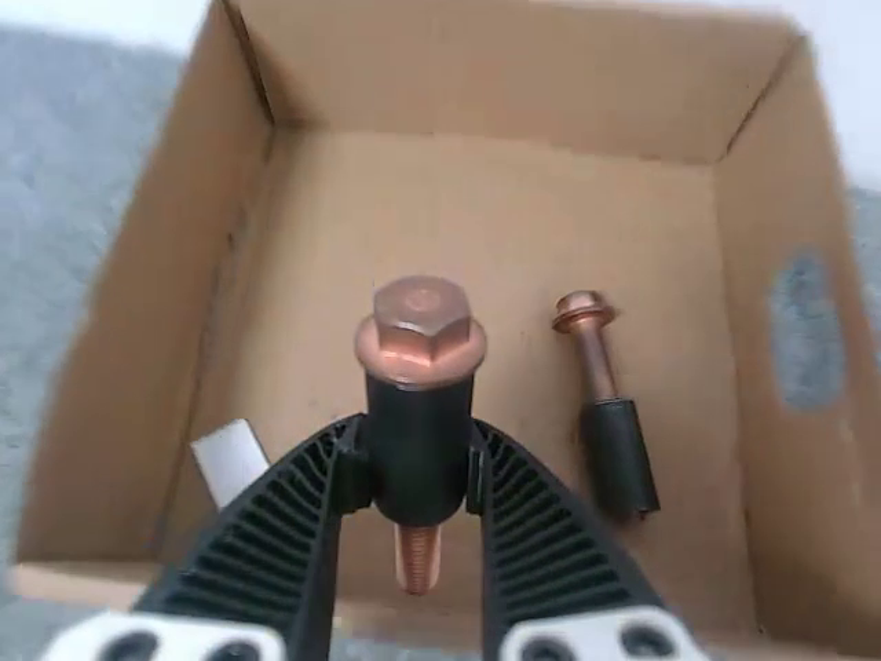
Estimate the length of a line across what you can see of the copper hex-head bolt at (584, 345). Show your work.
Physical span: about 3.2 cm
Edges: (583, 291), (586, 383)
Apparent span = sqrt((586 - 583)^2 + (383 - 291)^2) = 92 px
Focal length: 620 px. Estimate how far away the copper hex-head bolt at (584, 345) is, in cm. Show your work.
Distance from the camera = focal length * physical span / apparent span = 620 * 3.2 / 92 = 21.6 cm
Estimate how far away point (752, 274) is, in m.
0.216
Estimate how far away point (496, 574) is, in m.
0.090
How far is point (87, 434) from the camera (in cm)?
15.2
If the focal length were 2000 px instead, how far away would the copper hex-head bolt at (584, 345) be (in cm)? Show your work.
Distance from the camera = focal length * physical span / apparent span = 2000 * 3.2 / 92 = 69.6 cm
